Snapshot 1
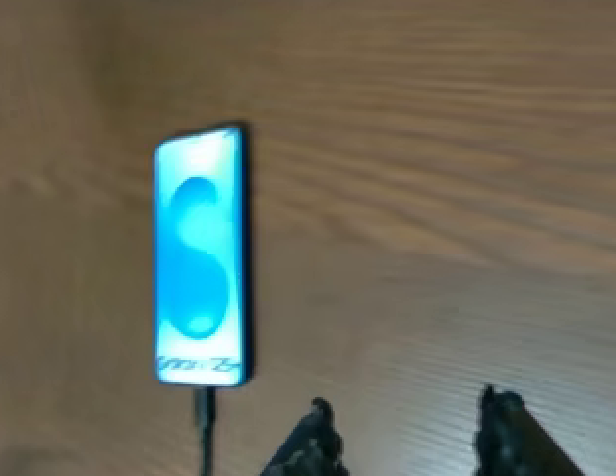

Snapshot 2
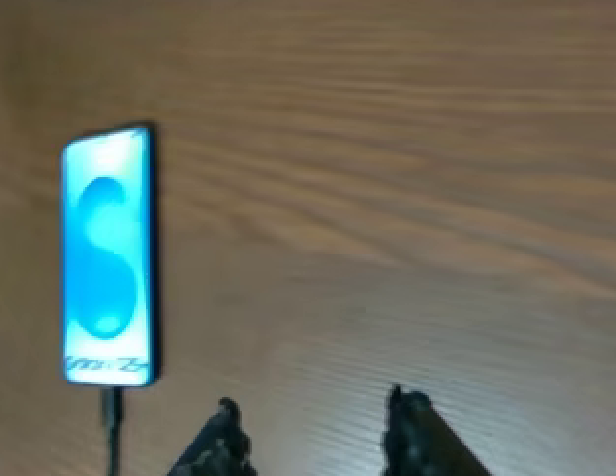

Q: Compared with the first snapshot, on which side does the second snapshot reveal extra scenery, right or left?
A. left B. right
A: B
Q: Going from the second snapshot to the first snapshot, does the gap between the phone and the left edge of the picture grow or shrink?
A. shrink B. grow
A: B
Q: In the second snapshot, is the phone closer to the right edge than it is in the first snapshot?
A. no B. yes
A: A
